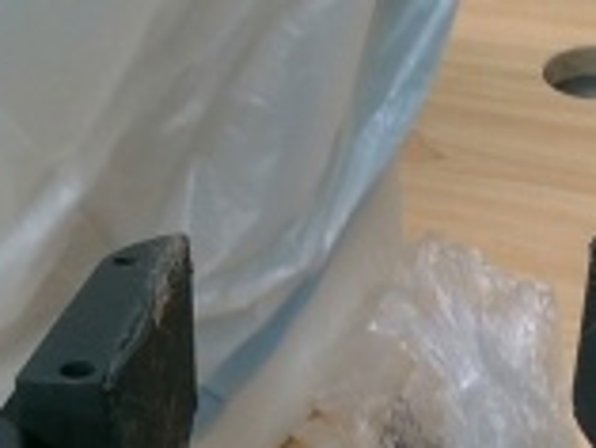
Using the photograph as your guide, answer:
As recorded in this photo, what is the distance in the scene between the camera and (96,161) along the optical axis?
14.8 cm

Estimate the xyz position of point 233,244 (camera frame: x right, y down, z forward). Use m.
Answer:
(-0.014, 0.005, 0.185)

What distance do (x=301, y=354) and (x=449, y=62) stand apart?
24.1 cm

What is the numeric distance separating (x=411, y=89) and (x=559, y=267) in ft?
0.417

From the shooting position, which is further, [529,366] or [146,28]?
[529,366]

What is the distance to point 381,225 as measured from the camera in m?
0.247

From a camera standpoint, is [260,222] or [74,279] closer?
[74,279]

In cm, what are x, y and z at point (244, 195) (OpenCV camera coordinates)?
(-1.1, -0.6, 18.1)

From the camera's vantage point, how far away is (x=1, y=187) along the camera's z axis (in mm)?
137

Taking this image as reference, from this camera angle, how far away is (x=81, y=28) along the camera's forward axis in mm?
129

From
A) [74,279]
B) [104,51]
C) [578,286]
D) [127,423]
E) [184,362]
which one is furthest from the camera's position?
[578,286]

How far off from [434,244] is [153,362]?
0.510 ft

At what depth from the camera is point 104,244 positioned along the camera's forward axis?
0.539 ft

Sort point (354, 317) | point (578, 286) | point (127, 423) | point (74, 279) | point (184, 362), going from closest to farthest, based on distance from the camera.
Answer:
point (127, 423), point (184, 362), point (74, 279), point (354, 317), point (578, 286)

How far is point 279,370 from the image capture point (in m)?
0.243

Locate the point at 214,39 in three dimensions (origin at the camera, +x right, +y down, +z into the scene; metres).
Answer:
(-0.015, -0.034, 0.158)

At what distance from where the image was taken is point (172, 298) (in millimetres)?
96

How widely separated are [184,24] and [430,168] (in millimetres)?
241

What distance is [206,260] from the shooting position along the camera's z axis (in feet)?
0.600

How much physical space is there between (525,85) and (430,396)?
0.241 metres

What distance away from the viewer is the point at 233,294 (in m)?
0.191

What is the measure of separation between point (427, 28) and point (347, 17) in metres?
0.049

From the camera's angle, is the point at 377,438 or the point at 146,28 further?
the point at 377,438
